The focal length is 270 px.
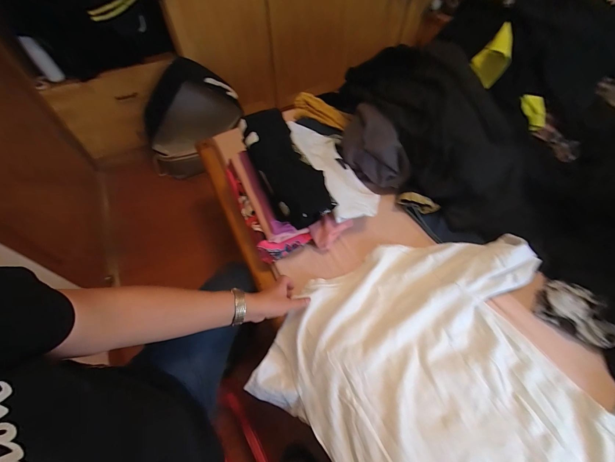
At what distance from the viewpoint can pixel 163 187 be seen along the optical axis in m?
1.583

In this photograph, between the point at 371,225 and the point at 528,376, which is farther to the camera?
the point at 371,225

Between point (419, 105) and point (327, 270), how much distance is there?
0.496 metres

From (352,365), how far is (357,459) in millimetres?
153

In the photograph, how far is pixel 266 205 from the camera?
2.239ft

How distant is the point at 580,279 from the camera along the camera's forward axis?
2.056 feet

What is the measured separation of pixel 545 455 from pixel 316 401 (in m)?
0.416

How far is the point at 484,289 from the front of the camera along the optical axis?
626mm

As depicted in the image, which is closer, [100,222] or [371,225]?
[371,225]

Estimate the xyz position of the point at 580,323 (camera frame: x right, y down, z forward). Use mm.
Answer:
(576, 194, 567)

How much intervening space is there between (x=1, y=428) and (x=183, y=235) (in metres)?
1.274

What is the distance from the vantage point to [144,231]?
132.2 centimetres

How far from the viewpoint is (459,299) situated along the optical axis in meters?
0.616

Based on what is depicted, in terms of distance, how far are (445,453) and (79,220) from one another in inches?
57.67

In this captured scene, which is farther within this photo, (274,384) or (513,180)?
(513,180)

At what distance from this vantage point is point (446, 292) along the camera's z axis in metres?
0.623

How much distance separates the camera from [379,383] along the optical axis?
0.543 metres

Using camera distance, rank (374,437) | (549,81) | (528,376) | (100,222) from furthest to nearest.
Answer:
(100,222), (549,81), (528,376), (374,437)

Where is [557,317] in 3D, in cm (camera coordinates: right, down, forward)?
(55.2, 19.0, 59.4)

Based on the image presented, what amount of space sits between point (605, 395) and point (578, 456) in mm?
144

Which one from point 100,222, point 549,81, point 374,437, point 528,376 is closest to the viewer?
point 374,437

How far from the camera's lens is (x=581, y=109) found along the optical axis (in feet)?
2.045

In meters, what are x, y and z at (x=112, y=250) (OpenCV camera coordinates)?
(-0.910, 0.090, 1.258)
